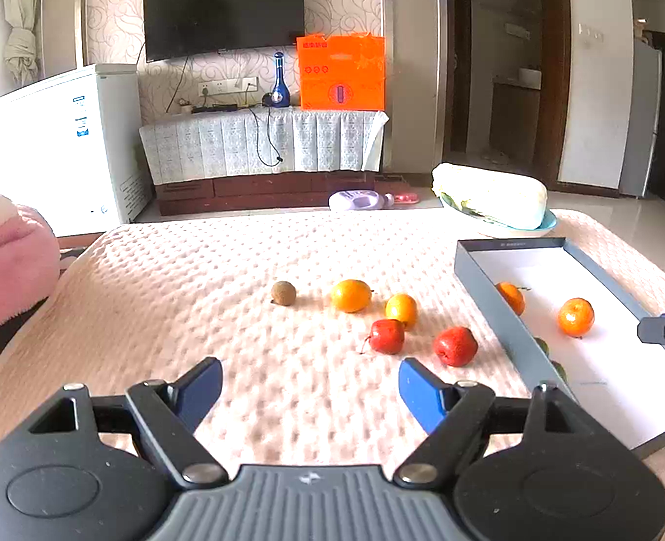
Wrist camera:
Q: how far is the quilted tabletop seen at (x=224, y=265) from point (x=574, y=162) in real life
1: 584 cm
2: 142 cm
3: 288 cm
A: 3
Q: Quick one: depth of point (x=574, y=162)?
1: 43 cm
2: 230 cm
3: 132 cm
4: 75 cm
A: 2
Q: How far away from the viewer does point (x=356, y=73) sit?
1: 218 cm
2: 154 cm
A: 2
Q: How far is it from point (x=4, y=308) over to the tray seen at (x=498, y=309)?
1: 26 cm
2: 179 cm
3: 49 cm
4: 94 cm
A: 3
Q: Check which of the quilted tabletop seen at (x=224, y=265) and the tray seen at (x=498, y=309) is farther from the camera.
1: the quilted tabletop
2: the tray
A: 1
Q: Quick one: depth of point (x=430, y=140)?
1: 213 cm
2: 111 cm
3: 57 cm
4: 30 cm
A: 1
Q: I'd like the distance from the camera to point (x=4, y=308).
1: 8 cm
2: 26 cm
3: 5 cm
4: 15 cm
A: 2
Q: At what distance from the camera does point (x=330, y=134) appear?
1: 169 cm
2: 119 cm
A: 1
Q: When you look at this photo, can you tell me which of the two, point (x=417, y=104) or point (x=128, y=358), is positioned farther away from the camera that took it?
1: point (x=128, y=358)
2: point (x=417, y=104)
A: 2
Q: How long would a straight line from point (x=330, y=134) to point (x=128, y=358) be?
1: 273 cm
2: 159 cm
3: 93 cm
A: 2
